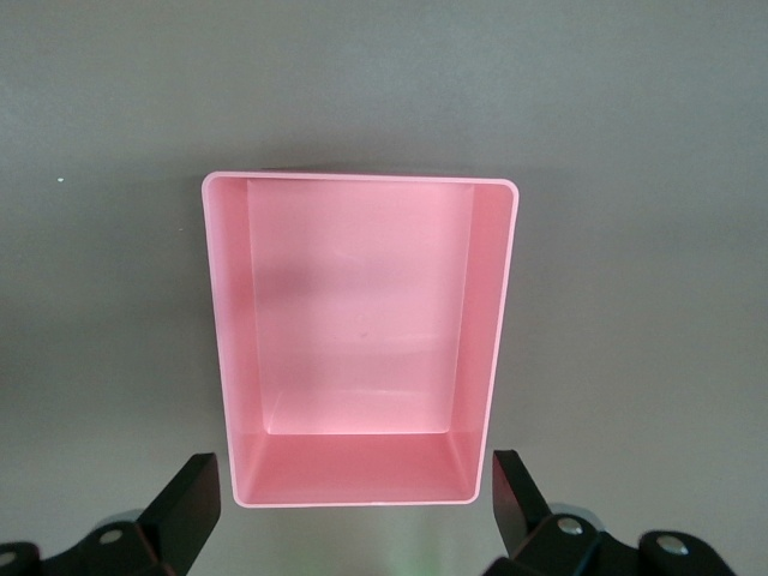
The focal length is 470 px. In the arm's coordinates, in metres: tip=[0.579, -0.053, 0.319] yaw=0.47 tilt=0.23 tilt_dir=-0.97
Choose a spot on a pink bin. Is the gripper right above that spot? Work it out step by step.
Pink bin: at (359, 343)
Where the gripper would land: (361, 242)
Error right in the image ≈ -0.006 m
Error up in the image ≈ -0.114 m
Image right, in the arm's axes = (cos(yaw), sin(yaw)) = (cos(0.47), sin(0.47)) = (0.892, 0.453)
Image up, in the arm's axes = (-sin(yaw), cos(yaw)) = (-0.453, 0.892)
Move = error right * image right + error up * image up = -0.006 * (0.892, 0.453) + (-0.114) * (-0.453, 0.892) = (0.046, -0.104) m
Target = tip + move = (0.579, -0.053) + (0.046, -0.104) = (0.625, -0.157) m
Length of the move = sqrt(0.046^2 + (-0.104)^2) = 0.114 m
Lined up (within 0.02 m)? 0.114 >= 0.02, so no
